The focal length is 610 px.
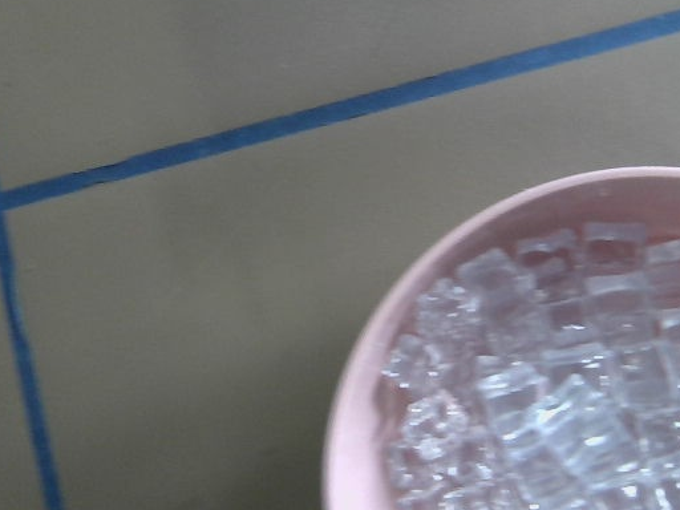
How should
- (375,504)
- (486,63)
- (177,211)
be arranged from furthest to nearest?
(177,211)
(486,63)
(375,504)

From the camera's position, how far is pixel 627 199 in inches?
8.36

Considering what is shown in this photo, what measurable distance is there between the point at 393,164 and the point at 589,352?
12.6 cm

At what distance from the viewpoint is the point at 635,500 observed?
0.761ft

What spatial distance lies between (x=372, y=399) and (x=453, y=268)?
6.0 centimetres

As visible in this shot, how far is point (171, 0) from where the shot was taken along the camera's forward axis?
1.026 feet

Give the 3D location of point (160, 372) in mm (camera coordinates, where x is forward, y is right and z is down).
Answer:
(316, -91, 59)

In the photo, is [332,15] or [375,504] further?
[332,15]

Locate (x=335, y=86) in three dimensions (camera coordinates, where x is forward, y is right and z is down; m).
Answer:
(0.302, -0.002, -0.082)

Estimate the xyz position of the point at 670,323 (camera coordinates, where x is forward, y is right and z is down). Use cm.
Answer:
(23.2, 12.8, 2.7)

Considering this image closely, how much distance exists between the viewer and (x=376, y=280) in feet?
0.986

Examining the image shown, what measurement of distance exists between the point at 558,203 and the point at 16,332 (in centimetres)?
27.5

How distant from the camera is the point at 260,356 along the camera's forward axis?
12.14 inches

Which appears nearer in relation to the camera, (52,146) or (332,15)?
(332,15)

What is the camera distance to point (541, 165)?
28.8 centimetres

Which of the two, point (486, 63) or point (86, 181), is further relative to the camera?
point (86, 181)

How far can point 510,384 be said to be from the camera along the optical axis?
0.789ft

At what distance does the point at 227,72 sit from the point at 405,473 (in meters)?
0.207

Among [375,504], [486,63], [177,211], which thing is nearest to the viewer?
[375,504]

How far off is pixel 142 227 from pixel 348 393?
162 millimetres

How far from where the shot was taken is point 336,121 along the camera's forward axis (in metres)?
0.302

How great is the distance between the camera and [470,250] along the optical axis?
225 millimetres

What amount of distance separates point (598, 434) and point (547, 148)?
132 mm
